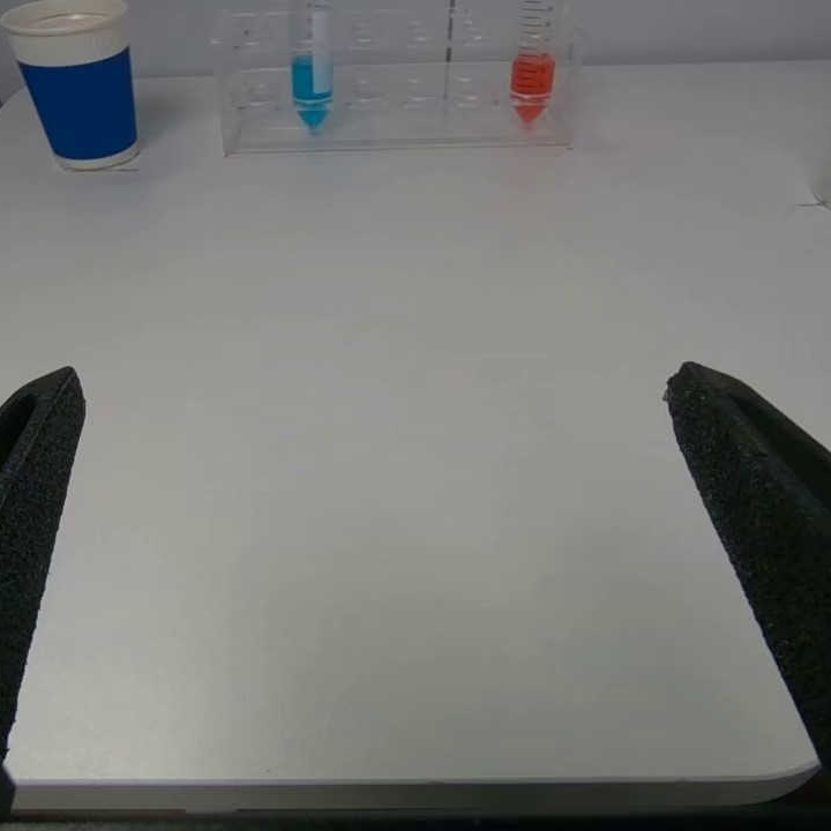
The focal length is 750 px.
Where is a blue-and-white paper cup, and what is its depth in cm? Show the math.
Location: (89, 125)
Opposite edges: (27, 88), (131, 79)
Apparent span = √((131 - 27)² + (88 - 79)²) = 104 px
Real span ≈ 6.4 cm
Distance from the camera = focal length · real span / apparent span = 750 · 6.4 / 104 = 46.2 cm
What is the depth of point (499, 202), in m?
0.454
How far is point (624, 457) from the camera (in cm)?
29.0
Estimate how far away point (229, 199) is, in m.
0.468
